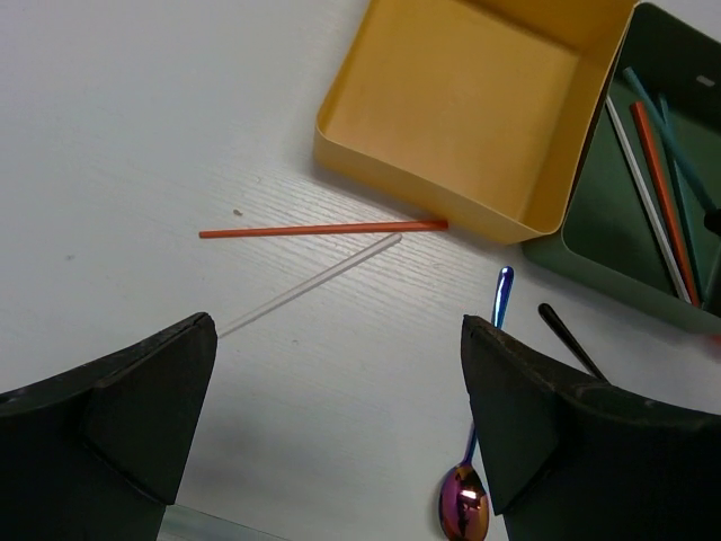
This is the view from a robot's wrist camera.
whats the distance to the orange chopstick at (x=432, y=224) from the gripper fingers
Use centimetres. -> Looks like 21.5 centimetres.
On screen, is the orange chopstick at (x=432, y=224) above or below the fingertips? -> The orange chopstick at (x=432, y=224) appears above the fingertips in the photo.
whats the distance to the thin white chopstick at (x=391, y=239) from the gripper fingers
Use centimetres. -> Looks like 19.9 centimetres.
